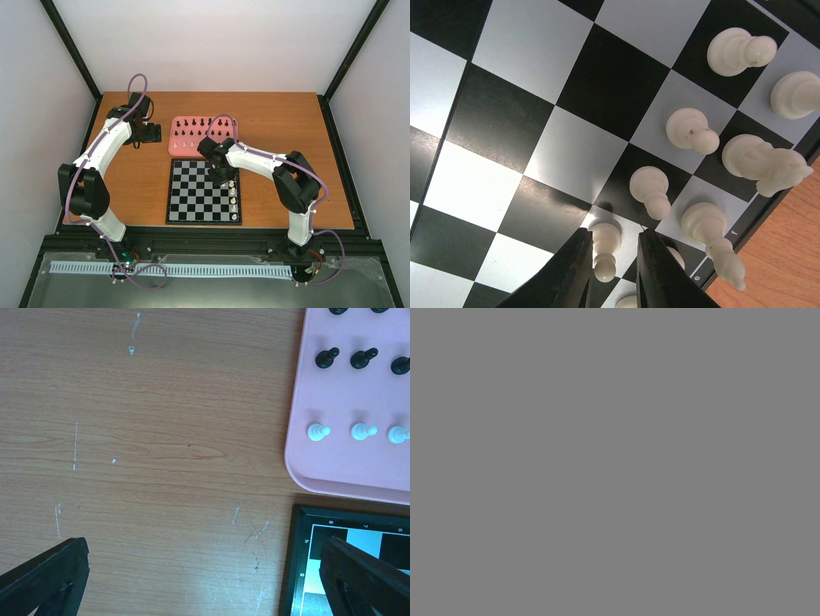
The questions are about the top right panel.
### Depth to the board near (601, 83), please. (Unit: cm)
9.2 cm.

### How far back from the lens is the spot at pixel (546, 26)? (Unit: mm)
84 mm.

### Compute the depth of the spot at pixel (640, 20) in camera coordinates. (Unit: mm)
86 mm.

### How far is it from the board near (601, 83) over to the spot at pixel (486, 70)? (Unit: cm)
4.1 cm.

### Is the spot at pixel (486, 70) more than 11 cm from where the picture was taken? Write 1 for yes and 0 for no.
0

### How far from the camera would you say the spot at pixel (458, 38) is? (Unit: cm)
8.4 cm.

